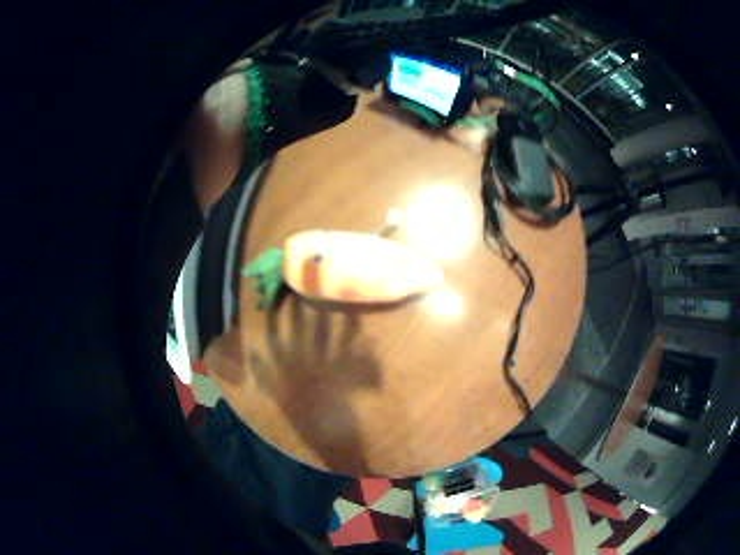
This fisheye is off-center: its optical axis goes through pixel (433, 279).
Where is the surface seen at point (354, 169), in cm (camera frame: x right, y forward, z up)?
(-9.7, 19.5, 13.5)

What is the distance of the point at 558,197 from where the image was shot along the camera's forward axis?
255 millimetres

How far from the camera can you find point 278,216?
17.6cm

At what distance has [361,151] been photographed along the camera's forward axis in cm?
19.6

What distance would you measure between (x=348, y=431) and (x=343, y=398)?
0.059 metres

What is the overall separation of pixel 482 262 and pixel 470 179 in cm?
11.1

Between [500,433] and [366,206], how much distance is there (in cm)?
37.8

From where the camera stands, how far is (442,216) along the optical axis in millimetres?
216

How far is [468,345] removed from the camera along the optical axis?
222 mm

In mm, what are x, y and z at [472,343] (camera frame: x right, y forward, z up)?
(48, 223, -79)

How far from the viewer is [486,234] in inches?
8.91

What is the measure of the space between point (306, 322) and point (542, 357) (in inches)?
12.82

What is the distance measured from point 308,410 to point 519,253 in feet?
1.189

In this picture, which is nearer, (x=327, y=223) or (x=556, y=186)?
(x=327, y=223)

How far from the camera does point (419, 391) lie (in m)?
0.210

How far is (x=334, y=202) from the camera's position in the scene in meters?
0.191

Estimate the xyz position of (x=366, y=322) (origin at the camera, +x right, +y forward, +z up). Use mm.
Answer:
(-76, 202, -48)

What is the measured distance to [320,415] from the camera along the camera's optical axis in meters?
0.184

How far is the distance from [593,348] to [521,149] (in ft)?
6.668
